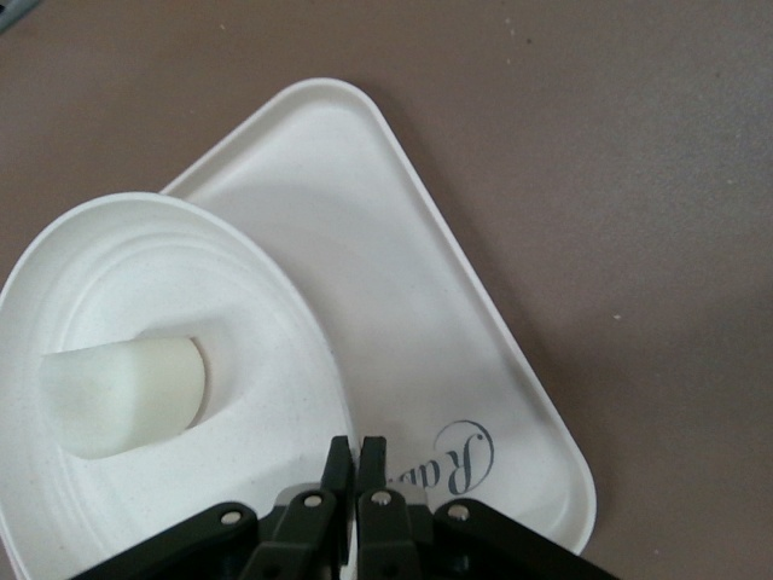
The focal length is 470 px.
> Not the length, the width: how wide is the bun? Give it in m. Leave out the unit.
0.038
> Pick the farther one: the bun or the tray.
tray
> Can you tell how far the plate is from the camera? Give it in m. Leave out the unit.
0.180
